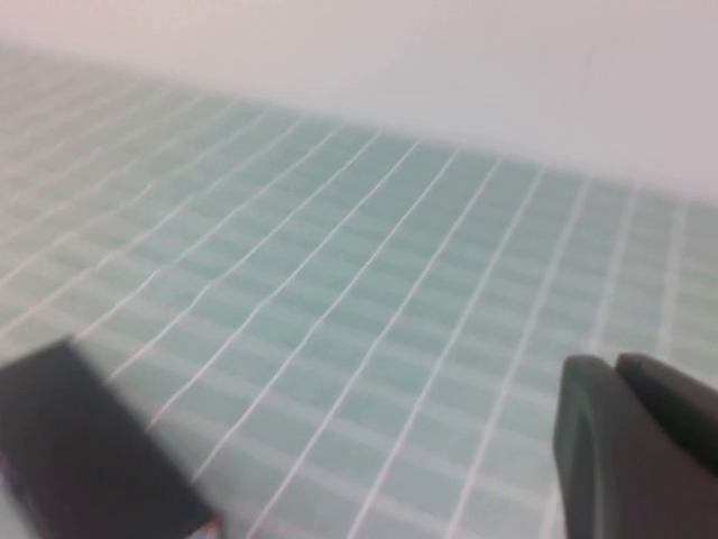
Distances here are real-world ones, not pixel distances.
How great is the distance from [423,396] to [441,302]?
112mm

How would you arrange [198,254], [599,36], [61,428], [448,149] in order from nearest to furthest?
[61,428]
[198,254]
[599,36]
[448,149]

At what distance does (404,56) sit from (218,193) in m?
0.268

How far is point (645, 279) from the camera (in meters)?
0.582

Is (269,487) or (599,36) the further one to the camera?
(599,36)

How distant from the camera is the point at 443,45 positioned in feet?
2.440

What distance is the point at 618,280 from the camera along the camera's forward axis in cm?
57.8

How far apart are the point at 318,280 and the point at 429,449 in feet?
0.643

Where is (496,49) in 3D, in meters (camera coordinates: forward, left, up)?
(0.721, -0.156, 0.241)

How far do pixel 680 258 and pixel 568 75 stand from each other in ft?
0.734

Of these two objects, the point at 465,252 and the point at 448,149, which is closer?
the point at 465,252

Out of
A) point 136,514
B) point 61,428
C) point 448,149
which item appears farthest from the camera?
point 448,149

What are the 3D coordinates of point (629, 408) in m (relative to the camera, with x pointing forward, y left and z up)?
(0.092, -0.038, -0.018)

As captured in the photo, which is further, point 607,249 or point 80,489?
point 607,249

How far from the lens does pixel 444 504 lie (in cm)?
37.9

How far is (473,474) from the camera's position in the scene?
0.398 m

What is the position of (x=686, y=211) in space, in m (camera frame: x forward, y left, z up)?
(0.689, -0.340, 0.066)

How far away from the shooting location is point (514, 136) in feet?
2.487

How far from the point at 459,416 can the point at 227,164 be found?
1.413 feet

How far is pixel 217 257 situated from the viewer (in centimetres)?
58.6

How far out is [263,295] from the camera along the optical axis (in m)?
0.541

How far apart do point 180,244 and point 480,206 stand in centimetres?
29.8

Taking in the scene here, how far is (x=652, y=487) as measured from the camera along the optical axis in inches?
2.74
